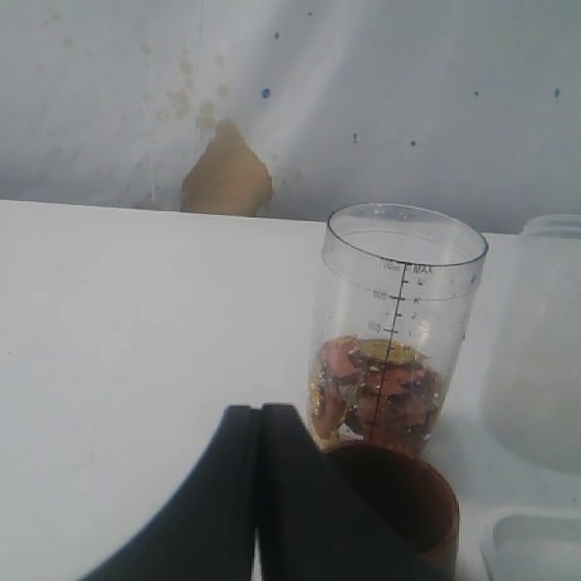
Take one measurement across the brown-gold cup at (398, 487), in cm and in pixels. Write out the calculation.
True size ≈ 6.2 cm
Edges: (345, 441), (458, 539)
Size in the image = √((458 - 345)² + (539 - 441)²) = 150 px
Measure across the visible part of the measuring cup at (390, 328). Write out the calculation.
True size ≈ 8.2 cm
Edges: (313, 319), (463, 338)
Size in the image = √((463 - 313)² + (338 - 319)²) = 151 px
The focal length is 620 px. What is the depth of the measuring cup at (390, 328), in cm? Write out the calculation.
Distance = focal length × true size / size in the image = 620 × 8.2 / 151 = 33.7 cm
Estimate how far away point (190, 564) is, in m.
0.066
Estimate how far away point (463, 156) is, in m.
0.751
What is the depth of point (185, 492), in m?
0.084
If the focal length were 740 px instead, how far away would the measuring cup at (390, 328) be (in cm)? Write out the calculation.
Distance = focal length × true size / size in the image = 740 × 8.2 / 151 = 40.2 cm
